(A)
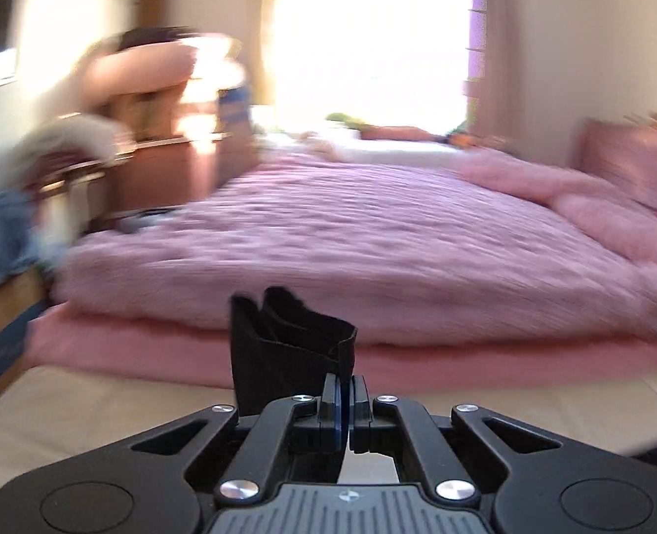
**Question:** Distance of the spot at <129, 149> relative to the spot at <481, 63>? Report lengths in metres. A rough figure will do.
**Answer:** approx. 2.1 m

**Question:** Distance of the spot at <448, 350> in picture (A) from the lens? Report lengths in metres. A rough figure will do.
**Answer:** approx. 0.5 m

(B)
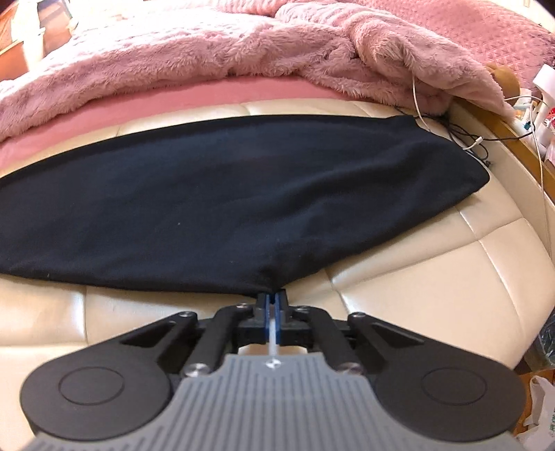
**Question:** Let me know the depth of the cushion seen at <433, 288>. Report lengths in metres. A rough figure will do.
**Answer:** approx. 0.2 m

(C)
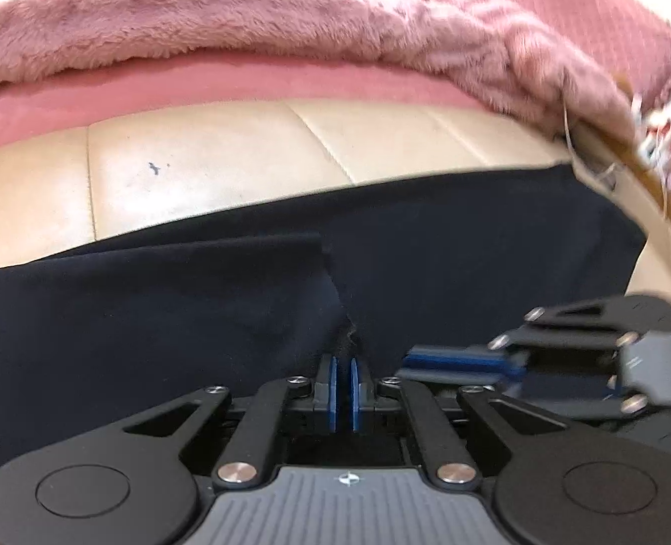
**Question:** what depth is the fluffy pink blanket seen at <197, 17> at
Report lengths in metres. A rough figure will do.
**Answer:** approx. 0.3 m

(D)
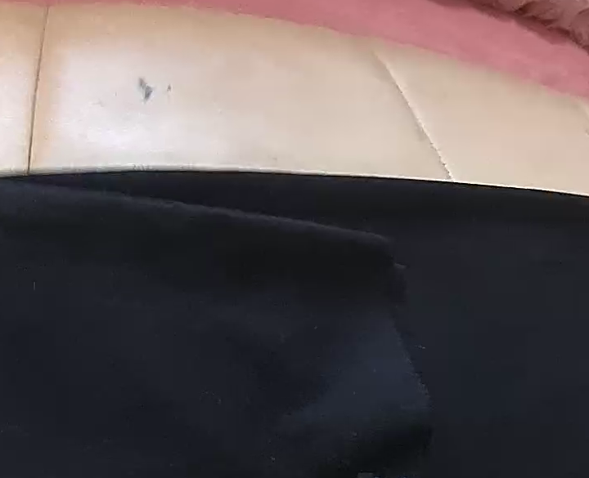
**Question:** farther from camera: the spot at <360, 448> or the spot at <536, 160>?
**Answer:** the spot at <536, 160>

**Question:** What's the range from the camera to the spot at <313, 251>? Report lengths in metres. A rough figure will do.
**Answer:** approx. 0.2 m

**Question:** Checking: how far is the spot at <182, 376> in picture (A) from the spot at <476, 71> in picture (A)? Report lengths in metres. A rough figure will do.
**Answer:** approx. 2.4 m

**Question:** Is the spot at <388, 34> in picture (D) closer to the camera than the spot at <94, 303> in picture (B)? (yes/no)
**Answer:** no

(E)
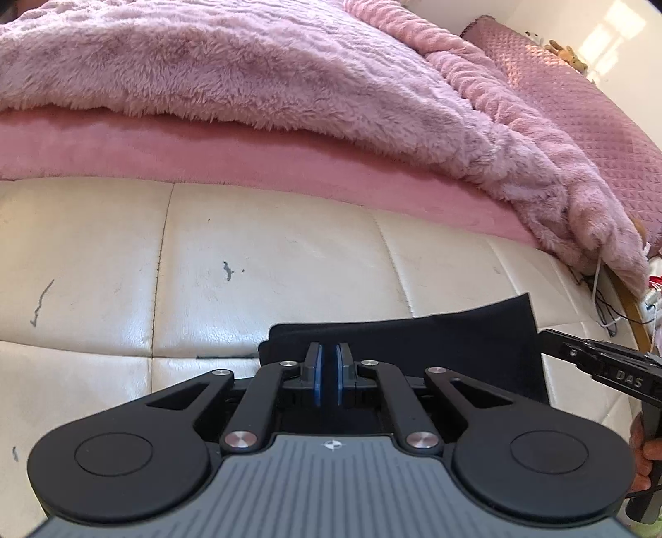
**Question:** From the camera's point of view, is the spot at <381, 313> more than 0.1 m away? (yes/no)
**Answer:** yes

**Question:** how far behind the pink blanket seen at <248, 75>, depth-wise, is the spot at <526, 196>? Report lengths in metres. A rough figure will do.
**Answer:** approx. 0.2 m

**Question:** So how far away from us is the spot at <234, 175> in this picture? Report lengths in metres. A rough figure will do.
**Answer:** approx. 0.3 m

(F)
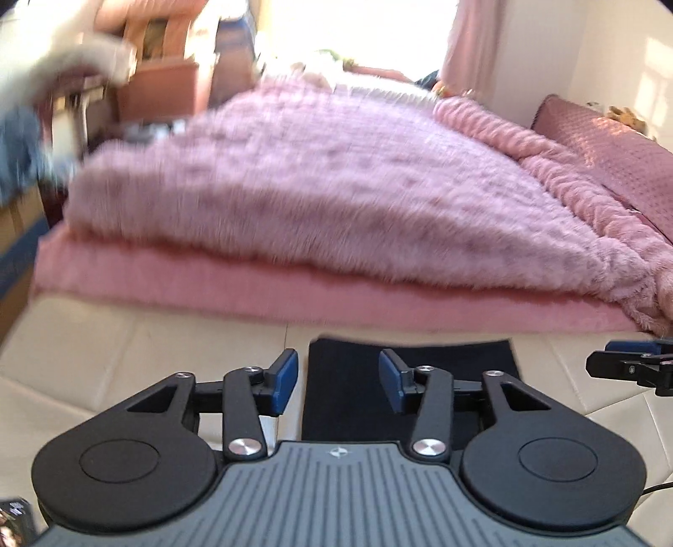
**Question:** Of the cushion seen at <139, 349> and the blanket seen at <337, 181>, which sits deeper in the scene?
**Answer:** the blanket

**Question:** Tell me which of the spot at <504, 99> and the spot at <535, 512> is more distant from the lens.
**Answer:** the spot at <504, 99>

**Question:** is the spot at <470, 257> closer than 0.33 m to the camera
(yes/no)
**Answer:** no

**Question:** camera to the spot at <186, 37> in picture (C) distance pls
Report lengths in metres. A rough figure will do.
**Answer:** approx. 0.3 m

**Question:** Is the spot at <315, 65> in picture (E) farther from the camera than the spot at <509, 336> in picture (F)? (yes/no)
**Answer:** no

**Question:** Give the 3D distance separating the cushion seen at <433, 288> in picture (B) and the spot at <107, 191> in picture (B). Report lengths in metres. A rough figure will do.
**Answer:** approx. 0.3 m

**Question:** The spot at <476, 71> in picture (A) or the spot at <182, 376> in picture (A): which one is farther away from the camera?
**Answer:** the spot at <476, 71> in picture (A)

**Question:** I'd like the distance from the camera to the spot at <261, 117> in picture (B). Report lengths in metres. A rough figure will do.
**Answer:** approx. 0.3 m

